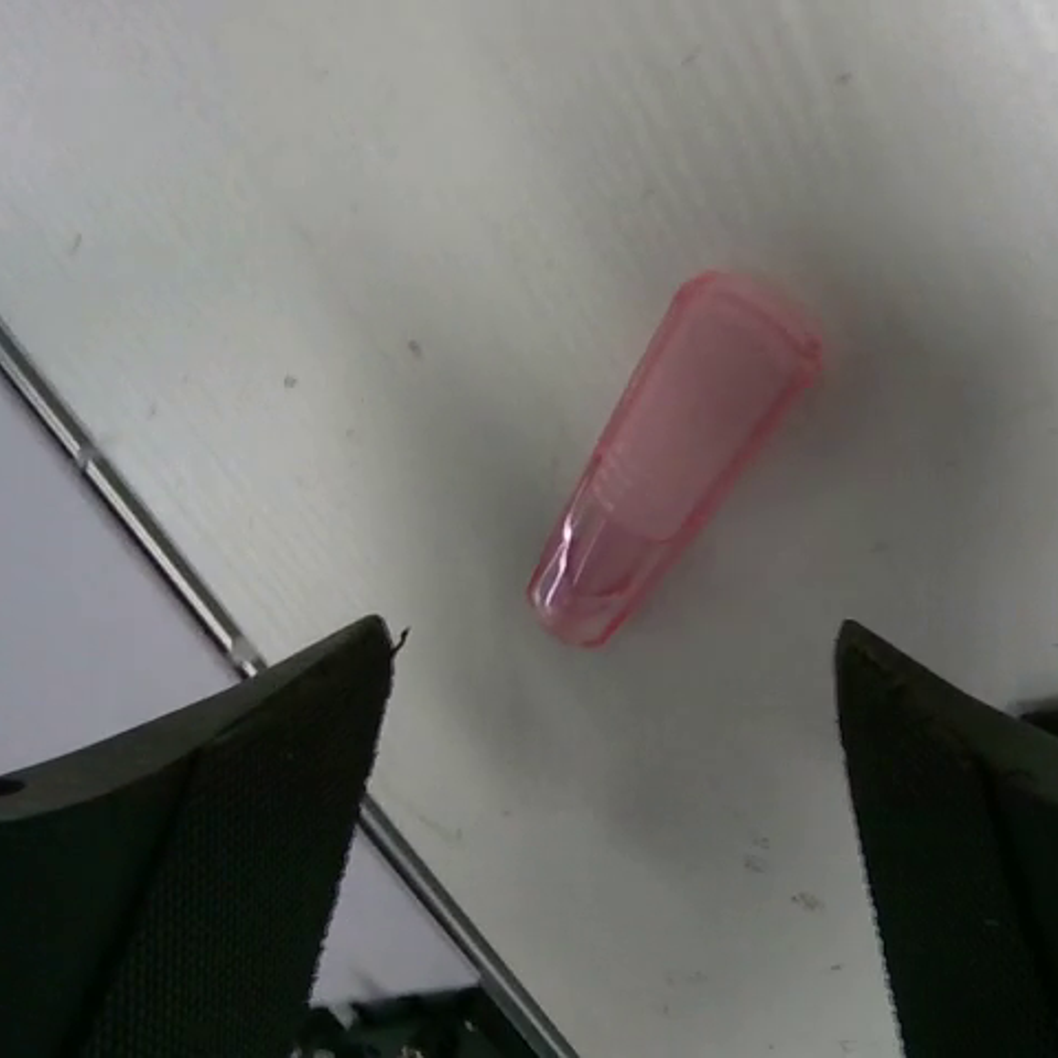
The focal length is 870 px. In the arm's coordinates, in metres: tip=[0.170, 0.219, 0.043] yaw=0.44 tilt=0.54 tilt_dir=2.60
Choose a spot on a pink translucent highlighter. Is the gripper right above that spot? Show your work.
Pink translucent highlighter: pixel (679, 452)
Where the gripper would land: (659, 570)
Error right in the picture ≈ 0.005 m
Error up in the picture ≈ 0.027 m
Picture right, in the arm's axes = (cos(yaw), sin(yaw)) = (cos(0.44), sin(0.44)) = (0.905, 0.426)
Picture up, in the arm's axes = (-sin(yaw), cos(yaw)) = (-0.426, 0.905)
Move = error right · picture right + error up · picture up = 0.005 · (0.905, 0.426) + 0.027 · (-0.426, 0.905) = (-0.007, 0.027) m
New position = tip + move = (0.170, 0.219) + (-0.007, 0.027) = (0.163, 0.246) m
Distance to move = √((-0.007)² + 0.027²) = 0.028 m
Lined up (within 0.02 m)? 0.028 ≥ 0.02, so no
